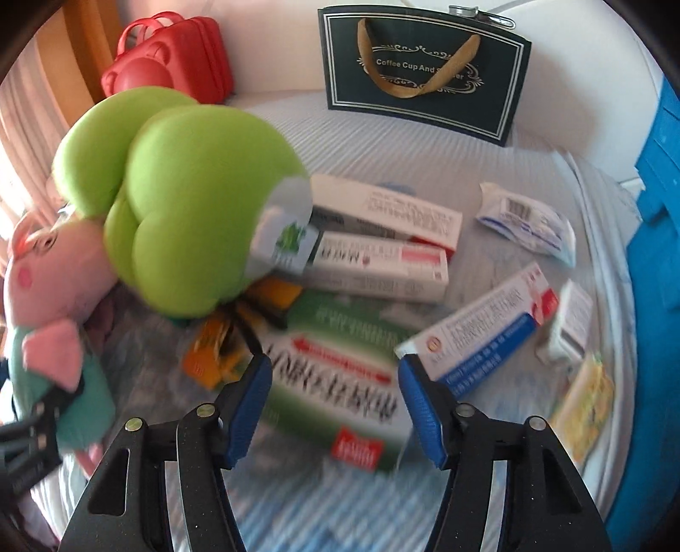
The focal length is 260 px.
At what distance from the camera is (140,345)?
172 millimetres

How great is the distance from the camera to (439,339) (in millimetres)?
120

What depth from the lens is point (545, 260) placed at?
18.2cm

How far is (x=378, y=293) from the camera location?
0.17 metres

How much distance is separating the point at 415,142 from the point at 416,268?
20.9 cm

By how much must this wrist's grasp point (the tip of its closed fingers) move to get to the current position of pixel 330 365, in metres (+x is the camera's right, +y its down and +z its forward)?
(-0.004, 0.005, 0.009)

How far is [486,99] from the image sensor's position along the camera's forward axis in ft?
0.75

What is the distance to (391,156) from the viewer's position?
26.3 centimetres

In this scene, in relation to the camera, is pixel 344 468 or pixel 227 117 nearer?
pixel 227 117

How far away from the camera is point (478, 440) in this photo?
0.186 feet

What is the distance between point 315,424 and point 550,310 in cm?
17.2

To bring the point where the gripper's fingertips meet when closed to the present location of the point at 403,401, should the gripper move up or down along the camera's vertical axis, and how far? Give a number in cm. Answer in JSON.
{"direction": "down", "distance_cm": 2.3}

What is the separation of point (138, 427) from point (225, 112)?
0.14m

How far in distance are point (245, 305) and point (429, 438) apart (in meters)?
0.13

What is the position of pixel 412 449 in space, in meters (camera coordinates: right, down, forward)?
(0.045, 0.094, 0.128)

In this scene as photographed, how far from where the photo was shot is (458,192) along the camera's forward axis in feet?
0.75

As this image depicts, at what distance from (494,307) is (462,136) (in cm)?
28.1

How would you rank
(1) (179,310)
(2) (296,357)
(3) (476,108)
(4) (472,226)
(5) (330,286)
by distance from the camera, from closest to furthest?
(1) (179,310)
(2) (296,357)
(5) (330,286)
(4) (472,226)
(3) (476,108)

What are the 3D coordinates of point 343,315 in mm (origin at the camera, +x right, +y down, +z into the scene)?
(5, 15, 155)

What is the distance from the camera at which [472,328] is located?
12.5cm

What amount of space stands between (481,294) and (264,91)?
1.875ft

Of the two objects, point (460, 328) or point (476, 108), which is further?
point (476, 108)

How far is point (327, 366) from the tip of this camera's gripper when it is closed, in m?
0.01

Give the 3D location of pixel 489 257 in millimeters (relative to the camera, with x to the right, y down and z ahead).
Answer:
(128, -27, 188)

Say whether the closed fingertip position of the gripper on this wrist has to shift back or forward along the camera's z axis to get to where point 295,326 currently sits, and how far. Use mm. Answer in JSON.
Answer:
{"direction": "forward", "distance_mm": 22}

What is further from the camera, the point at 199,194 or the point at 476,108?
the point at 476,108

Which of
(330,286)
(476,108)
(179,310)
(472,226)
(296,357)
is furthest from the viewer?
(476,108)
